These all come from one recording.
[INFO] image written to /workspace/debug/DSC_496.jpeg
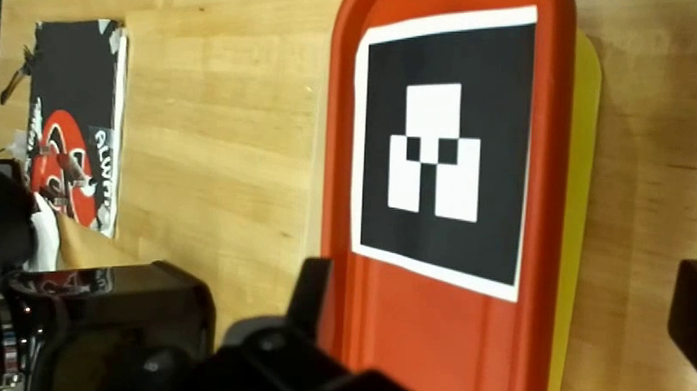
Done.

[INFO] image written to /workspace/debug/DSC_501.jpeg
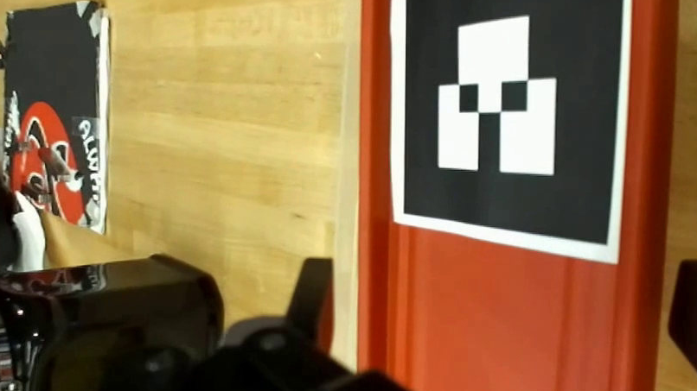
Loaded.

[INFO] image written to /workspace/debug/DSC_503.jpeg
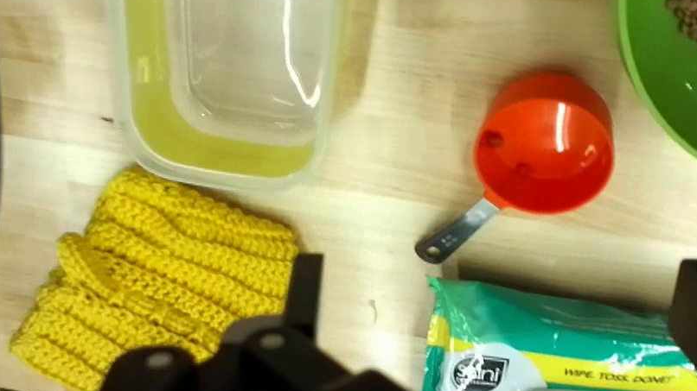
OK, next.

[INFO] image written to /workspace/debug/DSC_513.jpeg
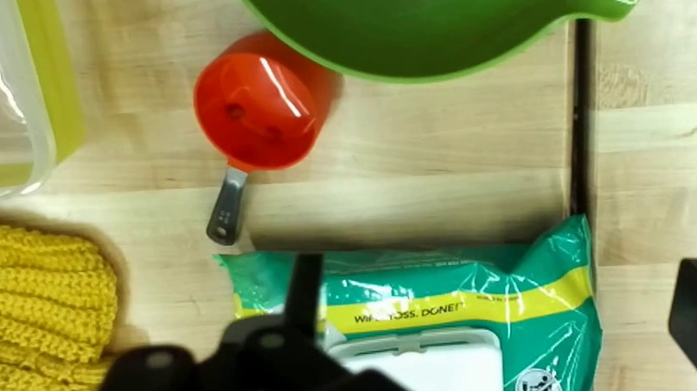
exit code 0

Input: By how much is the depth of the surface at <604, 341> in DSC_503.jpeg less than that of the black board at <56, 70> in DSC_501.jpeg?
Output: 319 millimetres.
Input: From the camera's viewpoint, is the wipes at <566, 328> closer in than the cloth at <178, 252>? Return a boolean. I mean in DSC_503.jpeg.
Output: True
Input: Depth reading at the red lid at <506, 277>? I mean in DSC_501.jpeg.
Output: Approximately 205 millimetres.
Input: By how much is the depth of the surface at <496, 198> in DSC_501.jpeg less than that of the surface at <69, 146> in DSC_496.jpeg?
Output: 529 millimetres.
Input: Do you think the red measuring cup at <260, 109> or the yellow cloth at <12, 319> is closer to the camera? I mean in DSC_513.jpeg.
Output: The red measuring cup.
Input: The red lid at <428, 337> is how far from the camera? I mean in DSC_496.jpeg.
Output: Approximately 240 millimetres.
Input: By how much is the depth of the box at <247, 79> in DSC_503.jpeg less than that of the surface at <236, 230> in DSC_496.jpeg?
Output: 96 millimetres.
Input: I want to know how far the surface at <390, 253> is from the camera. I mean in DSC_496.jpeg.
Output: Approximately 257 millimetres.
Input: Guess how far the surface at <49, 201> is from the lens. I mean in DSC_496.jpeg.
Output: Approximately 757 millimetres.
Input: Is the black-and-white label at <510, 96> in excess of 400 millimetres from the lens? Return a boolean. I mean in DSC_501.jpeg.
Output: False
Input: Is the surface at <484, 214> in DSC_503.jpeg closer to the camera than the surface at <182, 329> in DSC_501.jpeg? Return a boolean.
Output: True
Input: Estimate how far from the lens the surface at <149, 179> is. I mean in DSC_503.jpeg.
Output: Approximately 414 millimetres.
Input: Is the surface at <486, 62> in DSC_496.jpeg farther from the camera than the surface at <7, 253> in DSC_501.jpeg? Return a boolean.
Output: False
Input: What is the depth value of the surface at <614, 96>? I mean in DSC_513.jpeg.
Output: Approximately 367 millimetres.
